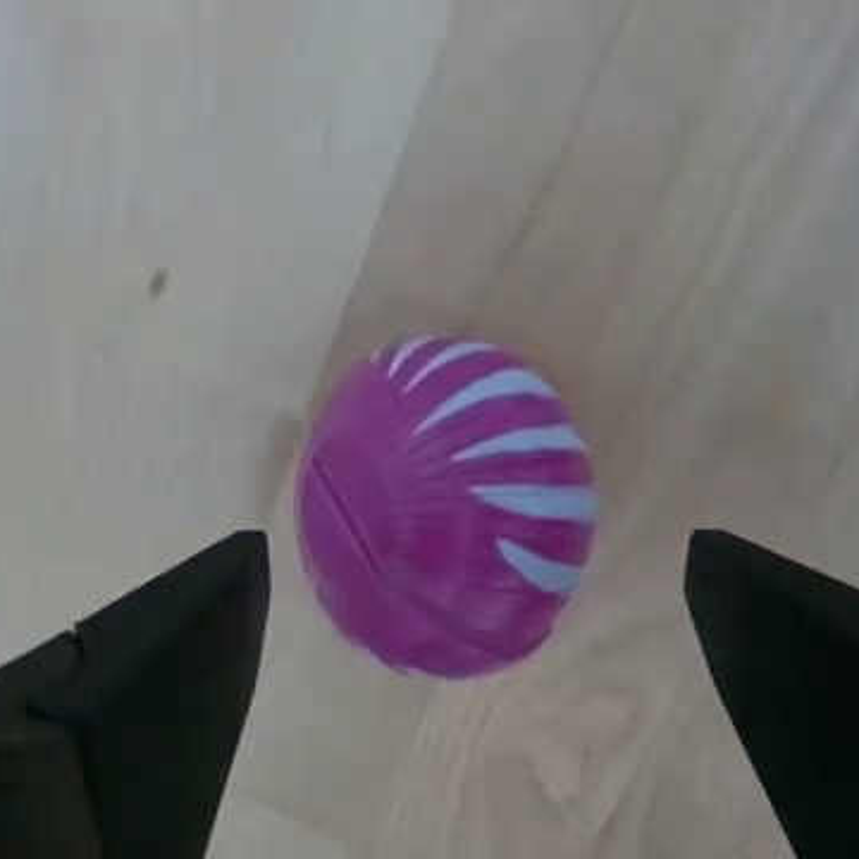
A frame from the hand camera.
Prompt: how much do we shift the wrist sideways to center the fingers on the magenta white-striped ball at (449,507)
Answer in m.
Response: 0.005 to the left

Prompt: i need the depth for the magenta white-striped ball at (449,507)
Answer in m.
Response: 0.112

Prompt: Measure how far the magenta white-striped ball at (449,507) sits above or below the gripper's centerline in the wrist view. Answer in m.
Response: 0.008 up

